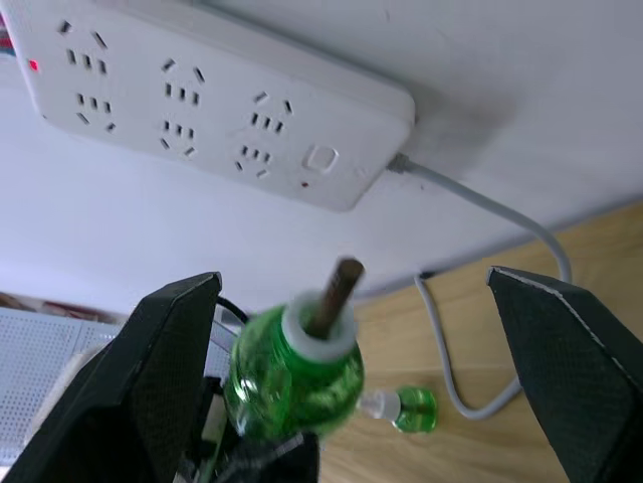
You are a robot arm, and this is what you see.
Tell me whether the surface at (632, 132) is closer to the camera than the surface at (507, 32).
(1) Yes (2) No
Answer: 2
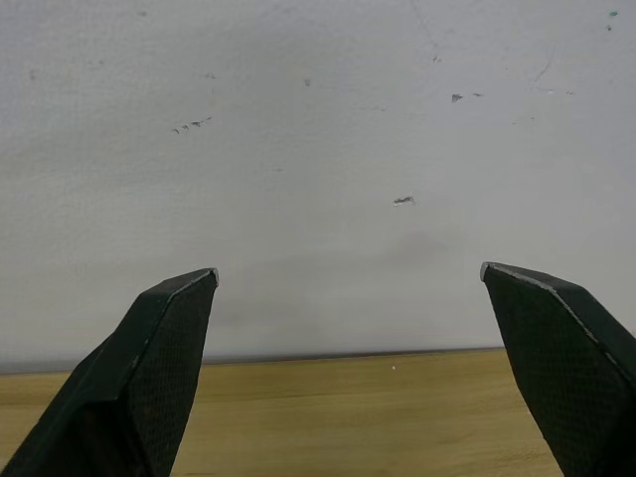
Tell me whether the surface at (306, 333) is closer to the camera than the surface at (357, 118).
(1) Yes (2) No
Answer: 2
